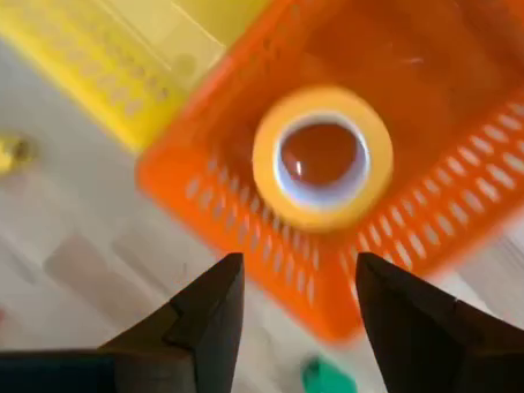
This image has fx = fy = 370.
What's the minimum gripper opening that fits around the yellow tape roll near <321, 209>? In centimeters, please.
It measures about 6.0 cm.
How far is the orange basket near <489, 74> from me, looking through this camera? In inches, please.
Looks like 6.5 in.
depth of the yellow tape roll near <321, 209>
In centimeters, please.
About 17.1 cm from the camera.
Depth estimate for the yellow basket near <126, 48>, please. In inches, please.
I'd estimate 6.7 in.
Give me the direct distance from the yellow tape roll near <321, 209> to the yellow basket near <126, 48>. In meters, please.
approx 0.116 m
